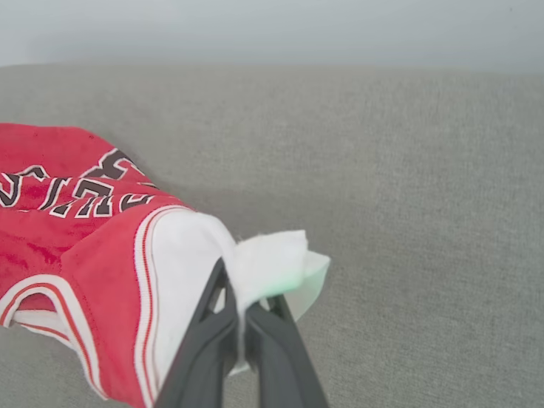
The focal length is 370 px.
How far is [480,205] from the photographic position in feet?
1.009

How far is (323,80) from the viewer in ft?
1.305

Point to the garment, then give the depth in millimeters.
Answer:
(4, 216), 257 millimeters

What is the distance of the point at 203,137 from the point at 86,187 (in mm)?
136

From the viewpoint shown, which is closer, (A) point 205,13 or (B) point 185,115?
(B) point 185,115

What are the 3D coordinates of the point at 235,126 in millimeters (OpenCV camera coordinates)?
(-39, -81, 385)

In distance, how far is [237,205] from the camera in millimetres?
342

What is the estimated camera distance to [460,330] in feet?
0.897

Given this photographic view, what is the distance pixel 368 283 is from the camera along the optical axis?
0.967 feet

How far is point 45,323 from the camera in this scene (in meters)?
0.232

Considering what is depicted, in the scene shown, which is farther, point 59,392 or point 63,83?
point 63,83

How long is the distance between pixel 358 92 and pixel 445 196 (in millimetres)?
136

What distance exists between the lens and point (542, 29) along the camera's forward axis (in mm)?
450

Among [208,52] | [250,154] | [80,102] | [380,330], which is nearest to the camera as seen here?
[380,330]

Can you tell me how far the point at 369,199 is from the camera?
32.3 cm

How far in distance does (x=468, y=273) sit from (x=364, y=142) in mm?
139

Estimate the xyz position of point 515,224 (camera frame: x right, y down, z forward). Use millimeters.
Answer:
(184, 15, 298)

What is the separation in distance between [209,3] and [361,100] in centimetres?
28.2
